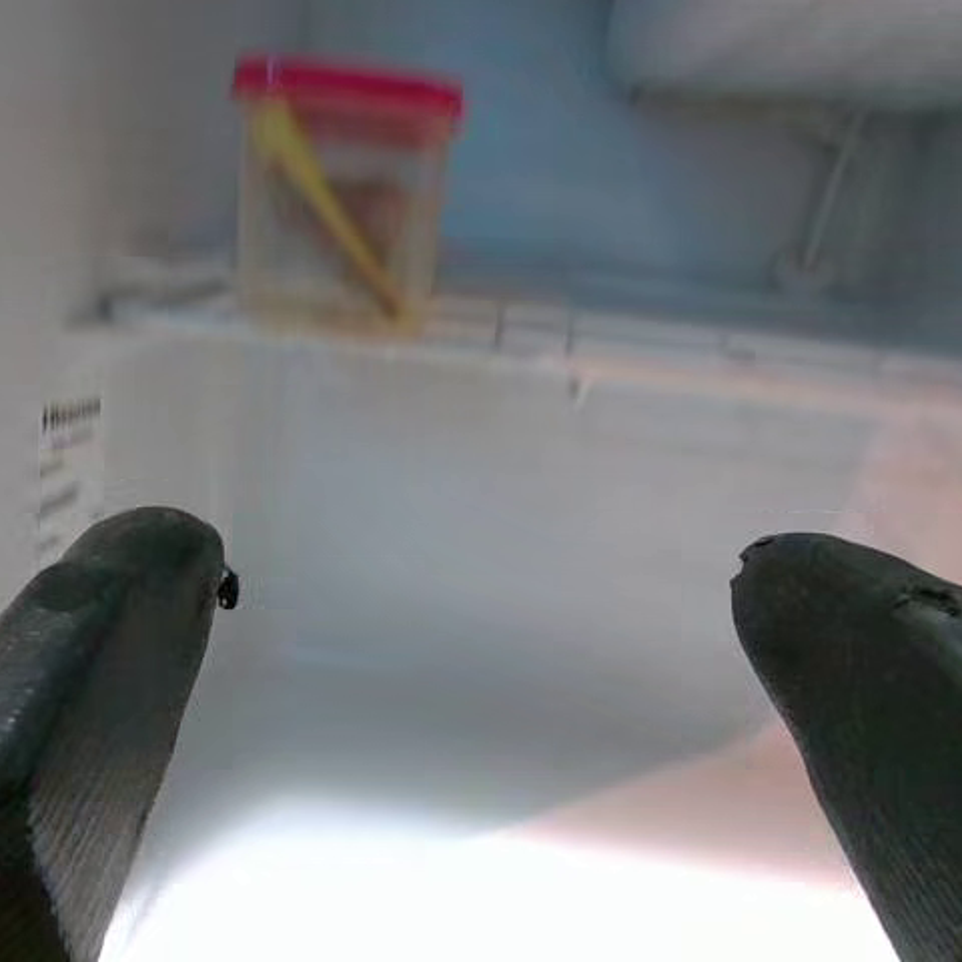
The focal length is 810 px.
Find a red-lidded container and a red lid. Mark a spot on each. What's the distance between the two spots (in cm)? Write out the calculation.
Red-lidded container: pixel (347, 141), depth ≈ 21.8 cm
Red lid: pixel (297, 79), depth ≈ 20.5 cm
Gap in the image plane ≈ 1.6 cm
Depth gap = 21.8 - 20.5 = 1.3 cm
Straight-line distance = sqrt(gap in the image plane^2 + depth gap^2) = sqrt(1.6^2 + 1.3^2) = 2.1 cm
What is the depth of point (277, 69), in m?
0.20
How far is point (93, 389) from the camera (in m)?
0.25
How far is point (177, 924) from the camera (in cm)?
26.1
